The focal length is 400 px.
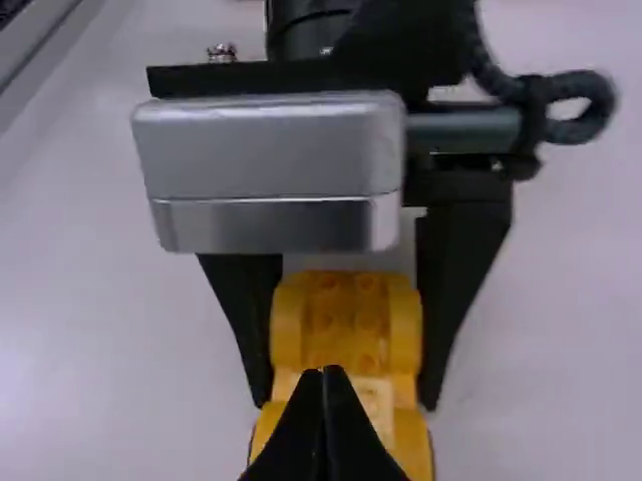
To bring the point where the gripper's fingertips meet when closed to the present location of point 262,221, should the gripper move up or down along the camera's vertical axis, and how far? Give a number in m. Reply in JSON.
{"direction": "up", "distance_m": 0.038}

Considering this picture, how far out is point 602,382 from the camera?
155 millimetres

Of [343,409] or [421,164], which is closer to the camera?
[343,409]

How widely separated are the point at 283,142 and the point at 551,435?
155 mm

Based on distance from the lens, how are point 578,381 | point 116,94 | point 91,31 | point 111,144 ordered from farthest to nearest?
point 91,31
point 116,94
point 111,144
point 578,381

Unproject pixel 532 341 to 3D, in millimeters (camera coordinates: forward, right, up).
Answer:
(166, 89, -41)

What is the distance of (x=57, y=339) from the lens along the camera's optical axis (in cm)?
18.2

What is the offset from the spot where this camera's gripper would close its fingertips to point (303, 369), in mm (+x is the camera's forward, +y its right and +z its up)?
(43, -7, -9)

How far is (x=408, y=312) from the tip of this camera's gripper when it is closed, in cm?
5.2

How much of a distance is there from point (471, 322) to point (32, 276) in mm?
219

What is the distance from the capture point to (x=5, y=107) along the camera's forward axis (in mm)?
271

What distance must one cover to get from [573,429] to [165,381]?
16.4cm

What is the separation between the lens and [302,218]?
0.06 m

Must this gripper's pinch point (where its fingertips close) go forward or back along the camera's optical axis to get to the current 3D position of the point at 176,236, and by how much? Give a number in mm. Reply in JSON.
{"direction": "back", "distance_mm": 33}

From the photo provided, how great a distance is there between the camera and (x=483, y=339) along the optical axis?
0.552ft

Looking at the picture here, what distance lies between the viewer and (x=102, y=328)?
0.601ft

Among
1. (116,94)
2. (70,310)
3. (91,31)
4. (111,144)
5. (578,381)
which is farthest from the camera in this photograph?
(91,31)

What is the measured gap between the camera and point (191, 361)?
0.17m

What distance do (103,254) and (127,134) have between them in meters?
0.10

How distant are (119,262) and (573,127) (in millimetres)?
203

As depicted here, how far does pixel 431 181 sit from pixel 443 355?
0.203ft

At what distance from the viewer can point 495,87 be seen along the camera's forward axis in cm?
9.8

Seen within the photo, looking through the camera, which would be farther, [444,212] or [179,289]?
[179,289]

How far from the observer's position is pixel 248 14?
335 mm

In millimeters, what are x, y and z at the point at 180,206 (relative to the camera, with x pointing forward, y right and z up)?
(60, -22, 6)

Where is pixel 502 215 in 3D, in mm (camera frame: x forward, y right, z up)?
(112, 51, 8)

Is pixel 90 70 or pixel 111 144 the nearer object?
pixel 111 144
